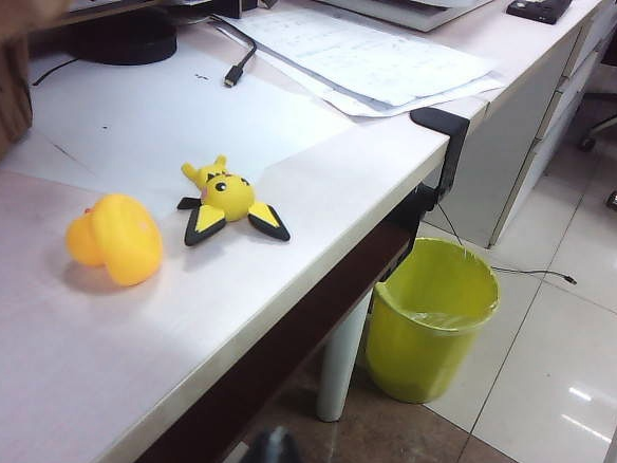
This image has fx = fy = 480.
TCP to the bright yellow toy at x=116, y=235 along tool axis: 15 centimetres
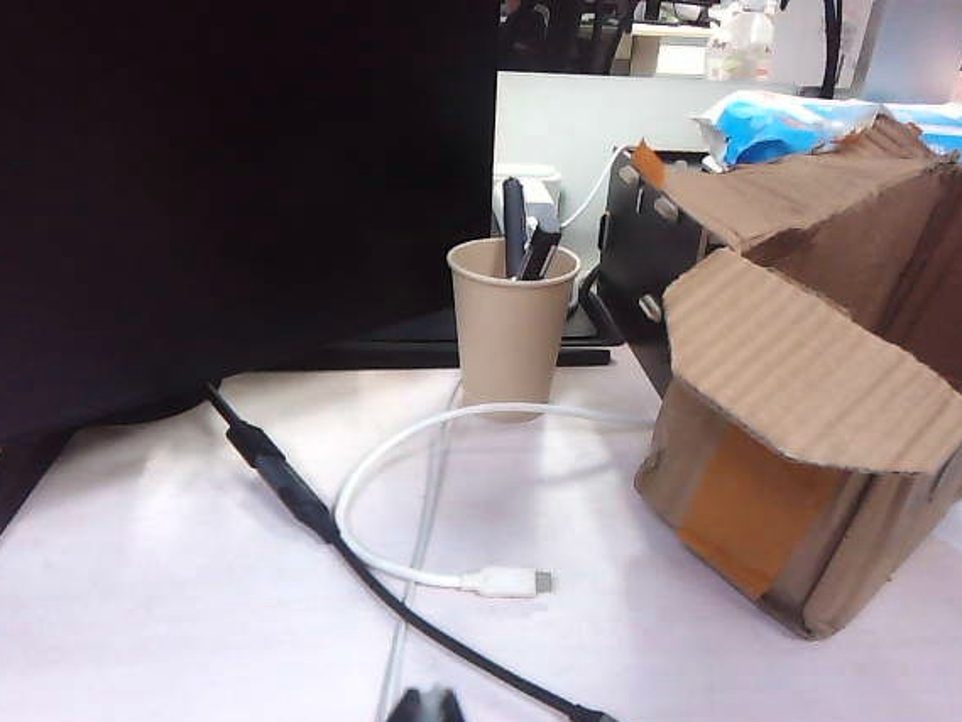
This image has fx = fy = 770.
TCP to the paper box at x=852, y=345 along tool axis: 16 centimetres
